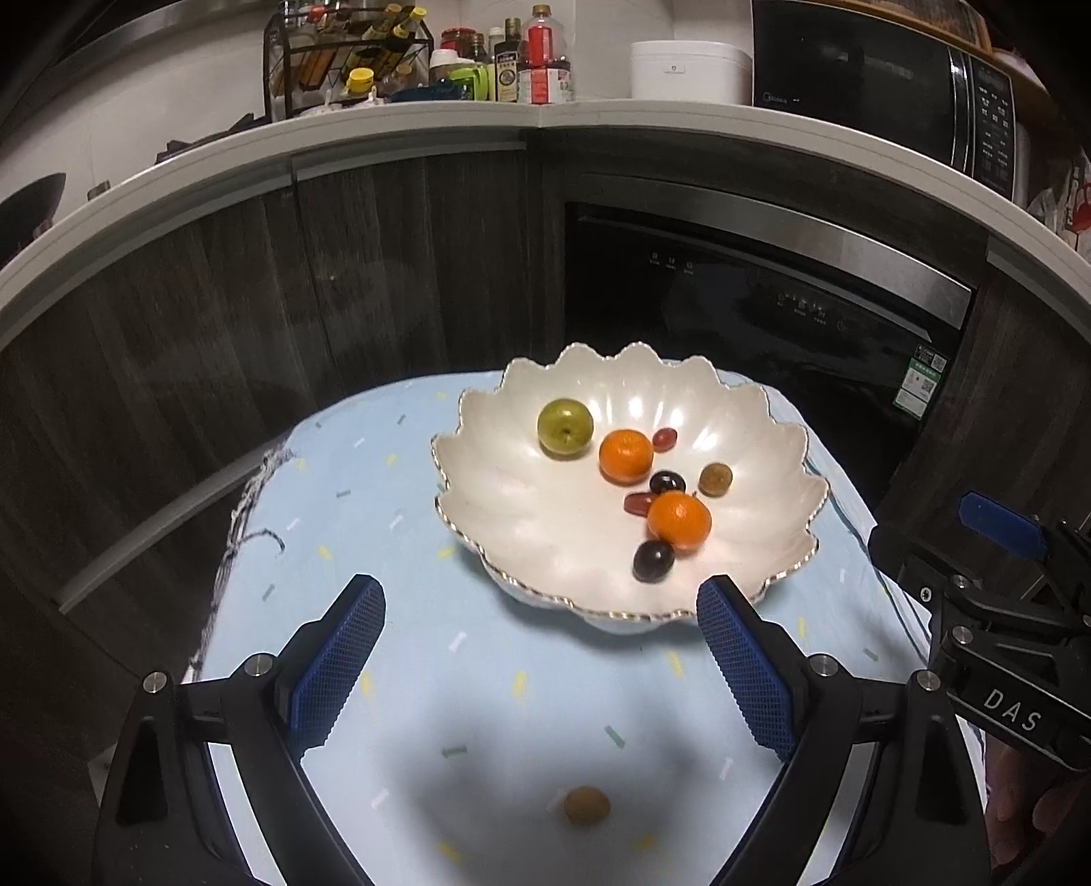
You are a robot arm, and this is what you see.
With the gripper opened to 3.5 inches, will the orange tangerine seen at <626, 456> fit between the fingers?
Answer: yes
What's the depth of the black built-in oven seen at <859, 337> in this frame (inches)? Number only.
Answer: 14.5
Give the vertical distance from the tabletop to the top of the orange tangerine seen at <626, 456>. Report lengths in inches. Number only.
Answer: 1.7
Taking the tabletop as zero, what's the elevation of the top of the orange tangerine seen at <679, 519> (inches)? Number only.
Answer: 1.8
